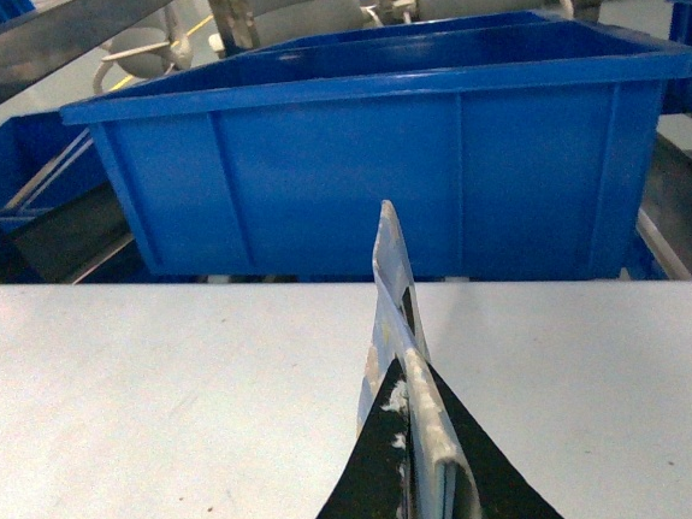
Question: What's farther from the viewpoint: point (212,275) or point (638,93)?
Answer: point (212,275)

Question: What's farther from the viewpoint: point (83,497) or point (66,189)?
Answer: point (66,189)

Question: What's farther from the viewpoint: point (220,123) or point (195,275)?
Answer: point (195,275)

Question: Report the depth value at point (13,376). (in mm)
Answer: approximately 344 mm

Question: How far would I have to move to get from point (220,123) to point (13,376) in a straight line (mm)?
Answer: approximately 235 mm

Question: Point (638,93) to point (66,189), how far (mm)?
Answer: approximately 1111 mm

